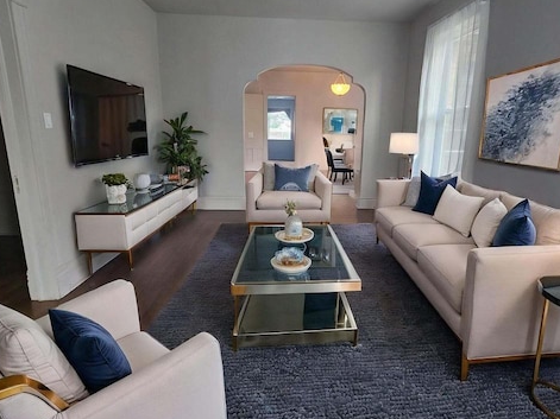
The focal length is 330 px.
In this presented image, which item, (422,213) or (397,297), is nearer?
(397,297)

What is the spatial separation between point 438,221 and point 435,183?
1.45 ft

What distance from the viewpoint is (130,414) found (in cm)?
99

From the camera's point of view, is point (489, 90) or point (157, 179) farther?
point (157, 179)

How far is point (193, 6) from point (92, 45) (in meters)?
1.84

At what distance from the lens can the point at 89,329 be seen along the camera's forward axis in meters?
1.12

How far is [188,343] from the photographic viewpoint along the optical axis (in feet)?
3.74

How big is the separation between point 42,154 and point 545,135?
3.92m

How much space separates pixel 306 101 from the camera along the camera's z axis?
8422mm

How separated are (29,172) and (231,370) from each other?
211 cm

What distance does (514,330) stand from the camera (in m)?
1.70

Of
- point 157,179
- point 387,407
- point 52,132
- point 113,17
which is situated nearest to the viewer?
point 387,407

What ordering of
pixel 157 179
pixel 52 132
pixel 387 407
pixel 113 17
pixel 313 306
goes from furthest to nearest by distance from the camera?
1. pixel 157 179
2. pixel 113 17
3. pixel 52 132
4. pixel 313 306
5. pixel 387 407

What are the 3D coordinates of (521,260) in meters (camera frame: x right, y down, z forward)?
(1.25, 0.26, 1.60)

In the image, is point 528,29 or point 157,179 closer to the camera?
point 528,29

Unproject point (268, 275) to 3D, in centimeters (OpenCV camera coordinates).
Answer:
(-7, 44, 219)

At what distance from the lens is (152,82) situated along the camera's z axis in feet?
15.8

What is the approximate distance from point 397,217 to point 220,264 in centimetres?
183

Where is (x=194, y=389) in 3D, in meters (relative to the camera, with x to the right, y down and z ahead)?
(-0.27, 0.59, 1.12)

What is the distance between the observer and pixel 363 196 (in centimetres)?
554

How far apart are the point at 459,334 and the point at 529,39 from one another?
246cm

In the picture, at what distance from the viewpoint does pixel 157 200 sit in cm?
372

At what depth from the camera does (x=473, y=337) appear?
1.70 metres
